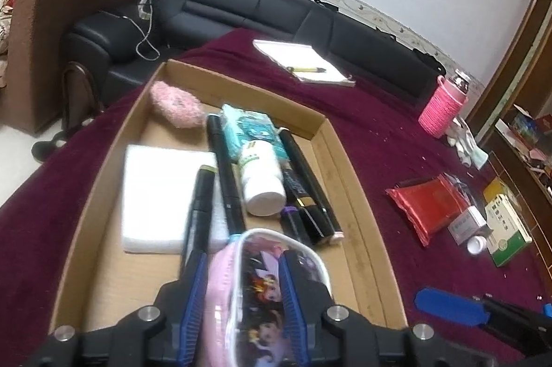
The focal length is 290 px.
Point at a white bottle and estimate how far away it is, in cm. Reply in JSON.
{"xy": [262, 175], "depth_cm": 21.4}
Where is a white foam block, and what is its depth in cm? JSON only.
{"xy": [163, 196], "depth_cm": 18.6}
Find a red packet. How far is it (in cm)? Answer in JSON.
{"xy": [431, 207], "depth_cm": 30.8}
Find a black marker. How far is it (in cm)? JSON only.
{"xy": [198, 214], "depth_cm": 17.0}
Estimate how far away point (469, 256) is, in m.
0.30
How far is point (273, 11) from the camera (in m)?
1.29
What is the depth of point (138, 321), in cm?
7.3
